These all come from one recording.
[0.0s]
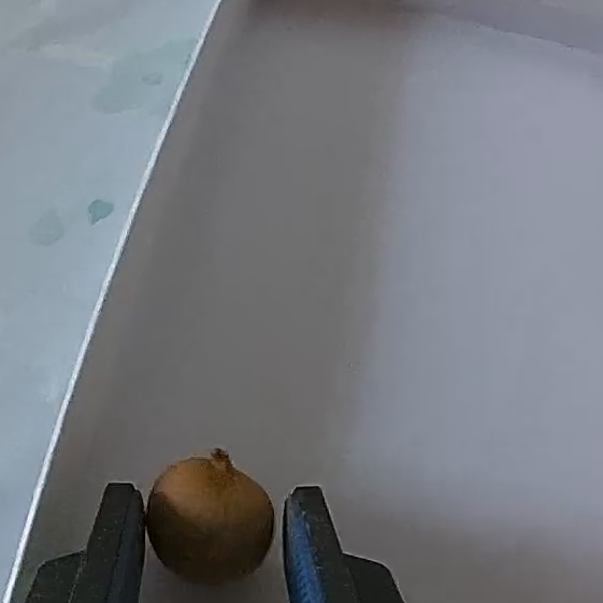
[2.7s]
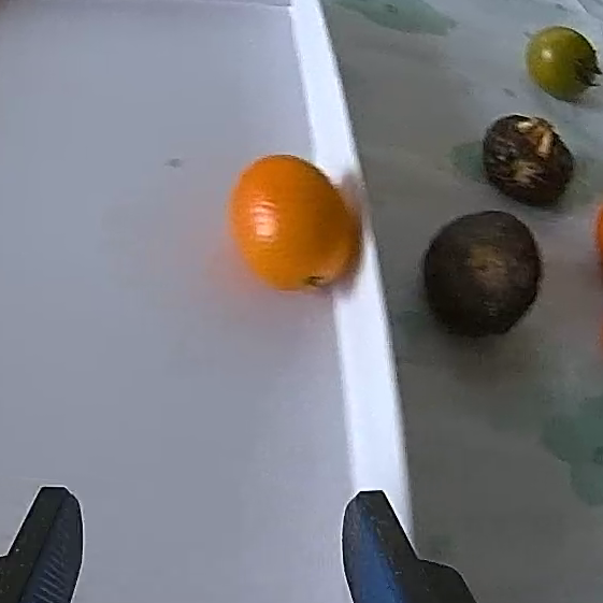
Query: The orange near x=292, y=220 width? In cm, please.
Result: 3 centimeters
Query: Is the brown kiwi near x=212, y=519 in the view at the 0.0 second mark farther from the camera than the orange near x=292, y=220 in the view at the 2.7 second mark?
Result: no
